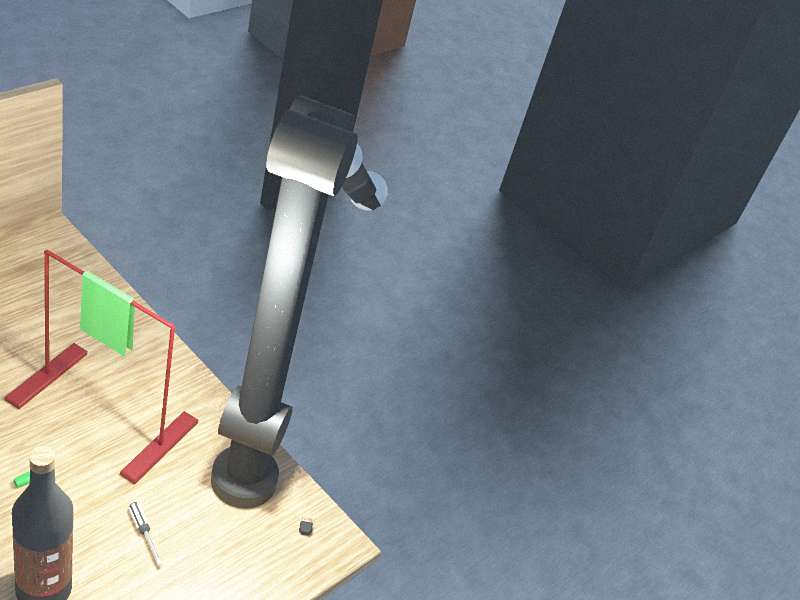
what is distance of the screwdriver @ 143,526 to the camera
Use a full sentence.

In camera coordinates, the screwdriver @ 143,526 has a depth of 1.61 m.

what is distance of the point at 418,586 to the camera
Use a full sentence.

Looking through the camera, the point at 418,586 is about 2.42 m away.

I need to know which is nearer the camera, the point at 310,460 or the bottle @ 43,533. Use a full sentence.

The nearer to the camera, of the point at 310,460 and the bottle @ 43,533, is the bottle @ 43,533.

